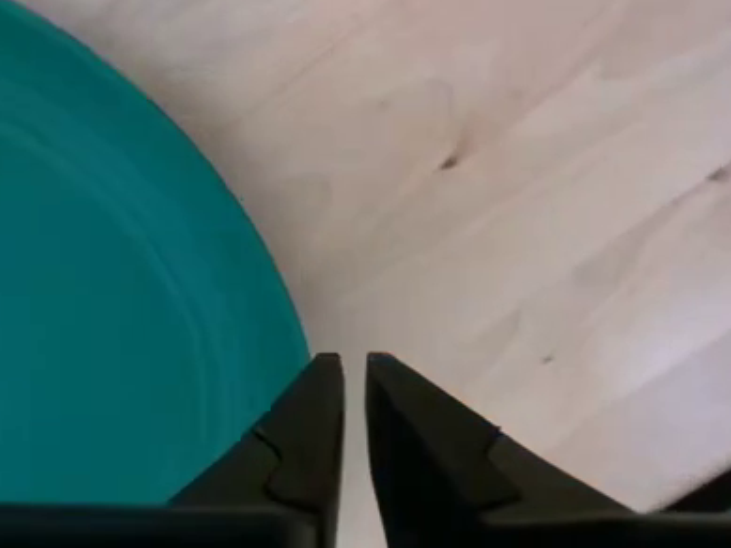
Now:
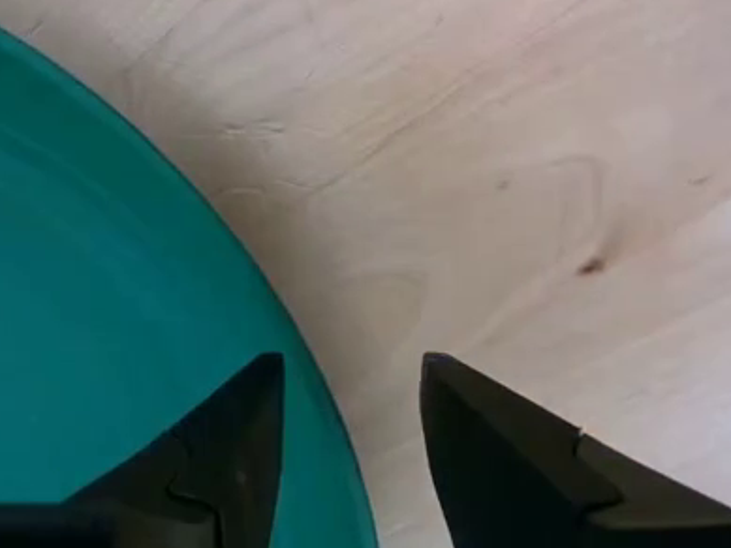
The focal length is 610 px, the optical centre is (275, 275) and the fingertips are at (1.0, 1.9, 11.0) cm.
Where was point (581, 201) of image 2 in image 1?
[438, 114]
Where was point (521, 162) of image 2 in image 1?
[393, 86]
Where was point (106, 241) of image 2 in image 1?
[84, 163]
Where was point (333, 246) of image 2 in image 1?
[264, 156]
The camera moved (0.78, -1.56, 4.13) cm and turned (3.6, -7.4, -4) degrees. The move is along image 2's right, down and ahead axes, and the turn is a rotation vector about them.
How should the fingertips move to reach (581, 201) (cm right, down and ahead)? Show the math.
Match in image 1: (438, 114)
Lens distortion: small
Without the rotation = (438, 114) rotated by (-3.6, 7.4, 4) degrees = (533, 163)
Parallax in x = 533 - 581 = -48 px
Pixels from centre = 533 - 275 = 258 px
Depth = (focal length * move right - pixels from centre * move ahead) / parallax = (610 * 0.78 - 258 * 4.13) / (-48) = (475.8 - 1065.54) / (-48) = -589.74 / (-48) = 12.3 cm
Right of the camera = (x - centre x) * depth / focal length = (581 - 275) * 12.3 / 610 = 6.2 cm
Down from the camera = (y - centre y) * depth / focal length = (201 - 275) * 12.3 / 610 = -1.5 cm
From the fingertips = (right, down, depth) - fingertips = (6.2, -1.5, 12.3) - (1.0, 1.9, 11.0) = (5.2, -3.4, 1.3) cm
Between the fingers? no
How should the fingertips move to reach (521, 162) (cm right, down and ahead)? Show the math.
Match in image 1: (393, 86)
Lens distortion: small
Without the rotation = (393, 86) rotated by (-3.6, 7.4, 4) degrees = (486, 133)
Parallax in x = 486 - 521 = -35 px
Pixels from centre = 486 - 275 = 211 px
Depth = (focal length * move right - pixels from centre * move ahead) / parallax = (610 * 0.78 - 211 * 4.13) / (-35) = (475.8 - 871.43) / (-35) = -395.63 / (-35) = 11.3 cm
Right of the camera = (x - centre x) * depth / focal length = (521 - 275) * 11.3 / 610 = 4.6 cm
Down from the camera = (y - centre y) * depth / focal length = (162 - 275) * 11.3 / 610 = -2.1 cm
From the fingertips = (right, down, depth) - fingertips = (4.6, -2.1, 11.3) - (1.0, 1.9, 11.0) = (3.6, -4.0, 0.3) cm
Between the fingers? no
